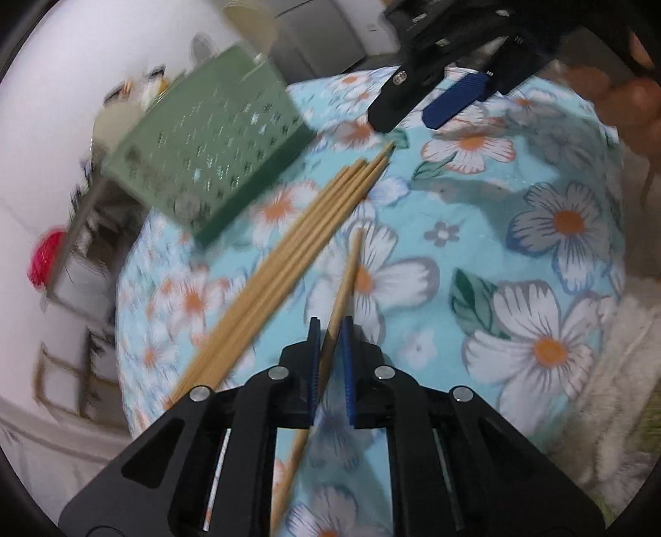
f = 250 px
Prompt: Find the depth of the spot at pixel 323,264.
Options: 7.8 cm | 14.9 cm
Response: 14.9 cm

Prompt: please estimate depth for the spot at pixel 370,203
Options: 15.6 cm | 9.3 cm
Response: 15.6 cm

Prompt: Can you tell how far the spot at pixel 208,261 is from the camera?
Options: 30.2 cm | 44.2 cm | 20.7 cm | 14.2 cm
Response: 20.7 cm

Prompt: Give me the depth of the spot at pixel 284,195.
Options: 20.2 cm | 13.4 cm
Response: 20.2 cm

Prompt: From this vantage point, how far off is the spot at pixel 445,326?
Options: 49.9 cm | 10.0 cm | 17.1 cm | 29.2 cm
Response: 10.0 cm

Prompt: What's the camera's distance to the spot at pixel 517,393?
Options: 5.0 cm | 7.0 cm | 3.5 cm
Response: 7.0 cm

